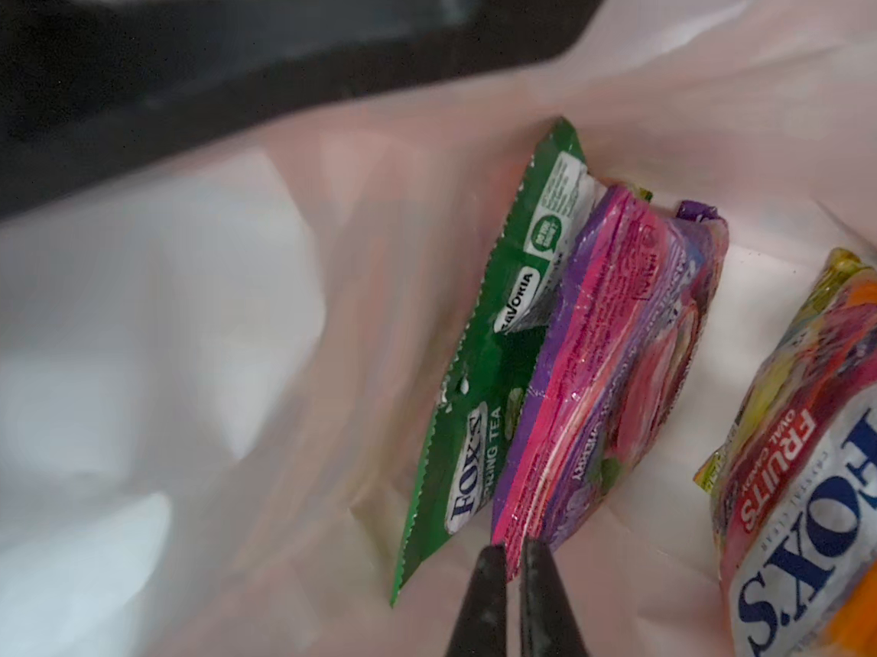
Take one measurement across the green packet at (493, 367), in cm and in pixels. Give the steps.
Real size ≈ 12.7 cm
Edge pixels: (424, 559), (577, 135)
Apparent size = √((577 - 424)² + (559 - 135)²) = 451 px
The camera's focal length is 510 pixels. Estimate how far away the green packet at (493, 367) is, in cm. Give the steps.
Depth = focal length · real size / apparent size = 510 · 12.7 / 451 = 14.4 cm
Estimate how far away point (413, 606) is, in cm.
15.2
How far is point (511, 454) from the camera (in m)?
0.158
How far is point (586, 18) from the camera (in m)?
0.061
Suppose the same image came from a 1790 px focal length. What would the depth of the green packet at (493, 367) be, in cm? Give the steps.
Depth = focal length · real size / apparent size = 1790 · 12.7 / 451 = 50.4 cm
